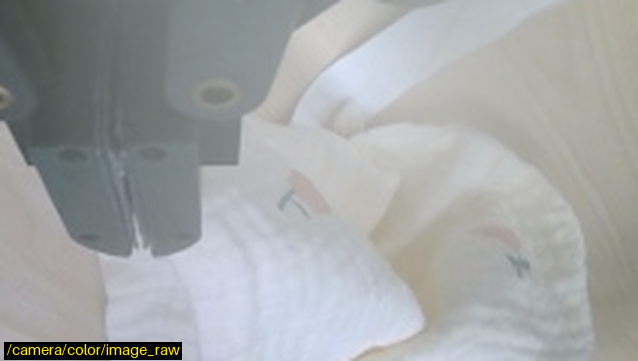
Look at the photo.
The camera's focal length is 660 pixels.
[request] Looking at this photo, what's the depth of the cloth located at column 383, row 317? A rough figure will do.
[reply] 7 inches
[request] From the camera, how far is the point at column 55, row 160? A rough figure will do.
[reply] 3 inches
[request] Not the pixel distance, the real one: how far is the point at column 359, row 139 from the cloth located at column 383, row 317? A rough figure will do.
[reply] 3 inches
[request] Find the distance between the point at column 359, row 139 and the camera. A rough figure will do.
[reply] 9 inches
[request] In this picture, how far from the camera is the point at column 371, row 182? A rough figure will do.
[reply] 9 inches
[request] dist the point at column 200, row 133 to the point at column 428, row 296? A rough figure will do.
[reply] 6 inches
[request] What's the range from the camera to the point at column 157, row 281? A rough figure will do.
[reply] 10 inches
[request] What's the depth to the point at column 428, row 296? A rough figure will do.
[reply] 8 inches
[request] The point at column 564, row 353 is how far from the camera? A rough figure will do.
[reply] 9 inches
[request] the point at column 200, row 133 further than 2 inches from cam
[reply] Yes
